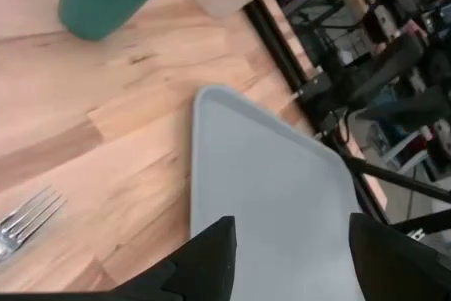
Prompt: Where along the depth axis is the fork, counting from the camera? No need to be exact. Write numbers in words.
Response: two hundred fifty-nine millimetres

Prompt: Determine the left-right offset of the fork from the fingertips. No need to be exact. Write numbers in words.
Response: two hundred nineteen millimetres to the left

